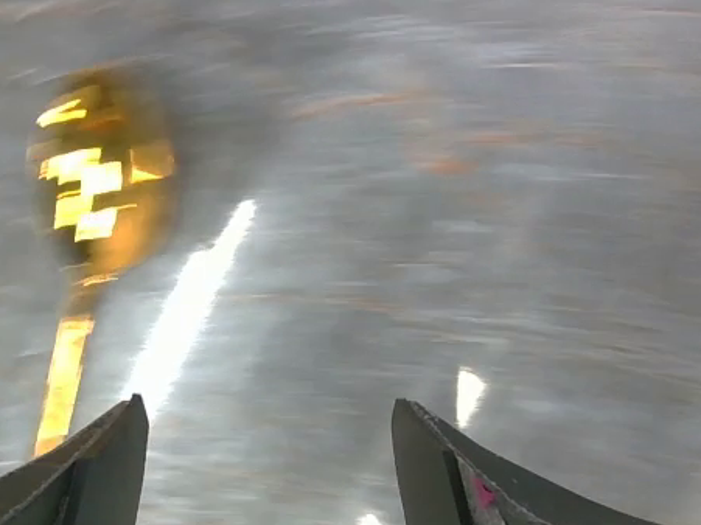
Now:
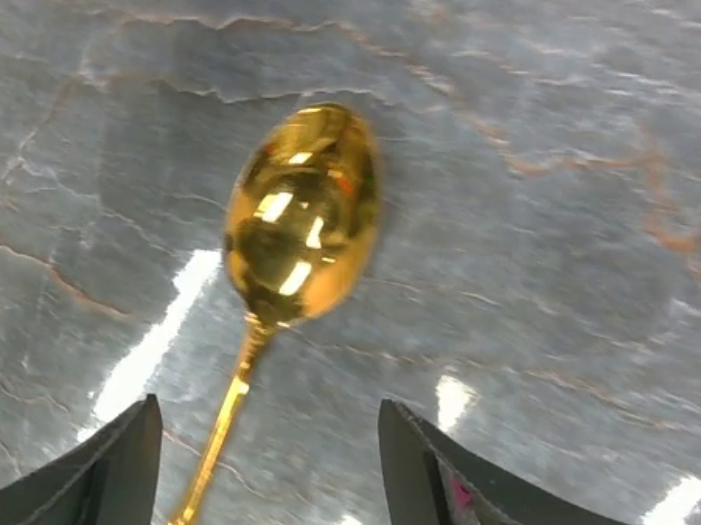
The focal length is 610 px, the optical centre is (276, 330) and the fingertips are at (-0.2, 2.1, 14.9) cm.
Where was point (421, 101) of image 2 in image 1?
[200, 62]
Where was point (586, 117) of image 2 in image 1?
[346, 60]
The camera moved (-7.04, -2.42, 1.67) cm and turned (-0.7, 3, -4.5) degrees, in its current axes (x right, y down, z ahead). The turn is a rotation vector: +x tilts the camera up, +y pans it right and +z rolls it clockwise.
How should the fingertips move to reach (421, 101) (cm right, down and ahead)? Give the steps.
In image 1: (200, 62)
Lens distortion: small
With the camera's turn undone = (200, 62) rotated by (0.7, -3, 4.5) degrees = (189, 45)
Shift in x = 189 - 421 = -232 px
Pixels from centre = 189 - 276 = -87 px
Depth = (focal length · move right - pixels from centre · move ahead) / shift = (610 · (-7.04) - (-87) · 1.67) / (-232) = (-4294.4 - (-145.29)) / (-232) = -4149.11 / (-232) = 17.9 cm
Right of the camera = (x - centre x) · depth / focal length = (421 - 276) · 17.9 / 610 = 4.3 cm
Down from the camera = (y - centre y) · depth / focal length = (101 - 330) · 17.9 / 610 = -6.7 cm
From the fingertips = (right, down, depth) - fingertips = (4.3, -6.7, 17.9) - (-0.2, 2.1, 14.9) = (4.5, -8.8, 3.0) cm
Between the fingers? no
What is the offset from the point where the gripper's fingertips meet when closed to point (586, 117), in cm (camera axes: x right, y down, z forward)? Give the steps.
In image 1: (346, 60)
Lens distortion: small
With the camera's turn undone = (346, 60) rotated by (0.7, -3, 4.5) degrees = (335, 58)
Shift in x = 335 - 586 = -251 px
Pixels from centre = 335 - 276 = 59 px
Depth = (focal length · move right - pixels from centre · move ahead) / shift = (610 · (-7.04) - 59 · 1.67) / (-251) = (-4294.4 - 98.53) / (-251) = -4392.93 / (-251) = 17.5 cm
Right of the camera = (x - centre x) · depth / focal length = (586 - 276) · 17.5 / 610 = 8.9 cm
Down from the camera = (y - centre y) · depth / focal length = (117 - 330) · 17.5 / 610 = -6.1 cm
From the fingertips = (right, down, depth) - fingertips = (8.9, -6.1, 17.5) - (-0.2, 2.1, 14.9) = (9.1, -8.2, 2.6) cm
Between the fingers? no
